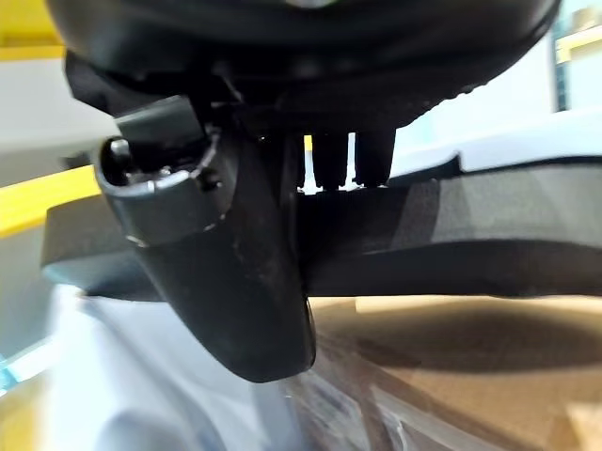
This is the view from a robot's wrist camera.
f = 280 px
> Estimate the camera's range to the spot at pixel (81, 232). Give it in cm. Round it. Just the number.
13
> Now find how far the spot at pixel (403, 252) is from the spot at pixel (97, 68). Give it in cm. Round it. Just the number.
8
> Would you say the spot at pixel (97, 68) is behind the spot at pixel (403, 252), depth-wise, from the camera's view? Return a boolean.
false
> In this picture, how far from the camera is the spot at pixel (303, 132), in cm? Round it. Just the number.
7
> Taking the spot at pixel (441, 256) as the reference, how far behind it is the spot at pixel (102, 227) in depth, in cm? Round it. Just the number.
3
> What's the depth to the spot at pixel (542, 210), in cm? Round it. Just the number.
8
